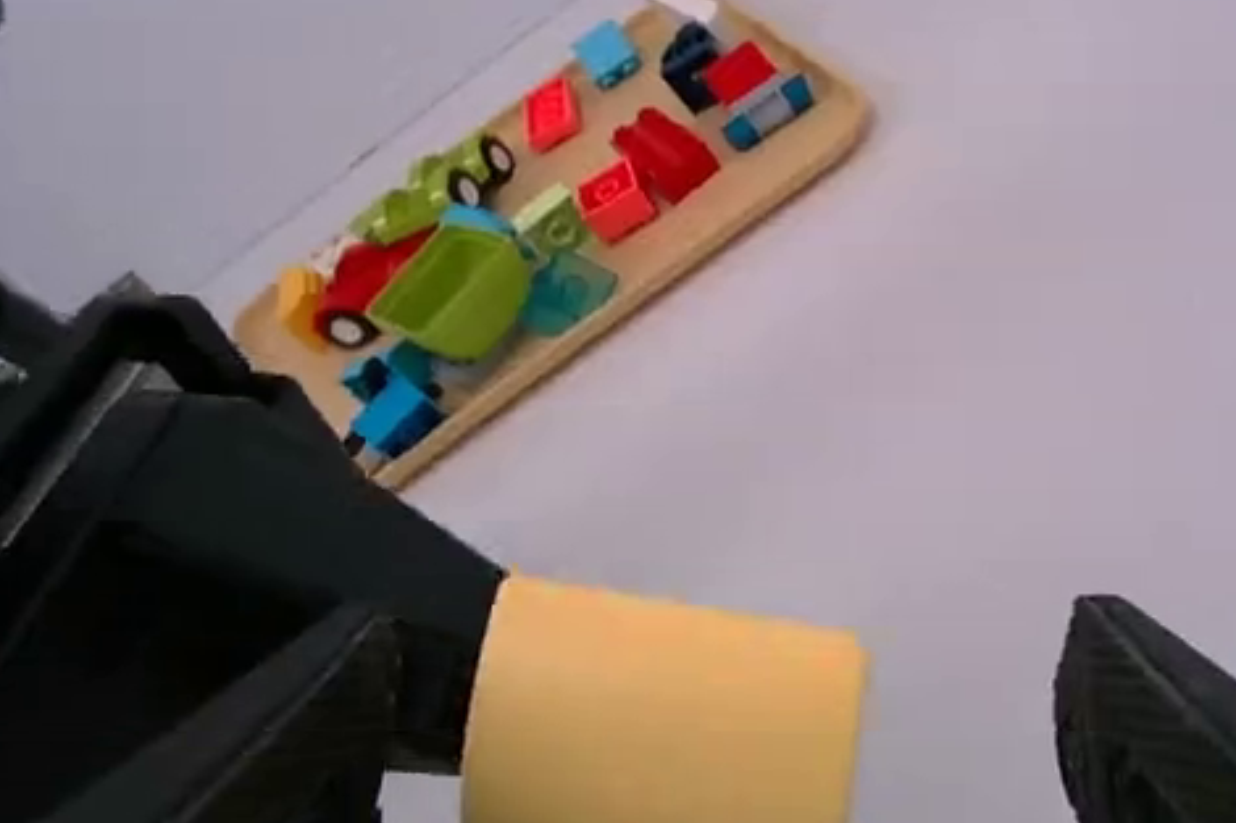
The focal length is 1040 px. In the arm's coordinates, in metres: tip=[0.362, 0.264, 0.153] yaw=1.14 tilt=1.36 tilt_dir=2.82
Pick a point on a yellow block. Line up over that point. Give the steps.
Yellow block: at (658, 745)
Spot straight below the gripper: (733, 658)
Gap right in the picture ≈ 0.000 m
Gap up in the picture ≈ -0.013 m
Picture right, in the arm's axes = (cos(yaw), sin(yaw)) = (cos(1.14), sin(1.14)) = (0.418, 0.909)
Picture up, in the arm's axes = (-sin(yaw), cos(yaw)) = (-0.909, 0.418)
Move = gap right * picture right + gap up * picture up = 0.000 * (0.418, 0.909) + (-0.013) * (-0.909, 0.418) = (0.012, -0.005) m
Goal = tip + move = (0.362, 0.264) + (0.012, -0.005) = (0.374, 0.259) m
Length of the move = sqrt(0.012^2 + (-0.005)^2) = 0.013 m
Lined up to begin with (within 0.02 m)? 0.013 < 0.02, so yes
